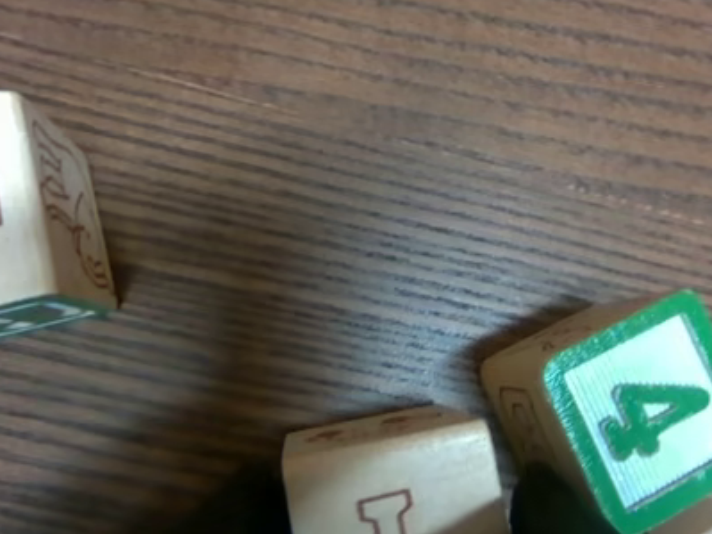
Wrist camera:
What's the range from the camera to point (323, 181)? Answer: 4.7 in.
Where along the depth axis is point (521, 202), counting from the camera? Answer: 4.8 in.
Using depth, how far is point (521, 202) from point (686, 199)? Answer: 1.5 in.
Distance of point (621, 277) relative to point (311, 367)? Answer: 2.7 in.
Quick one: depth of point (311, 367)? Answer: 4.4 in.
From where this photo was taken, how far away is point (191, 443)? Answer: 4.2 in.
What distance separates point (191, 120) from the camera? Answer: 4.7 in.
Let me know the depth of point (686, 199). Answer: 4.9 in.
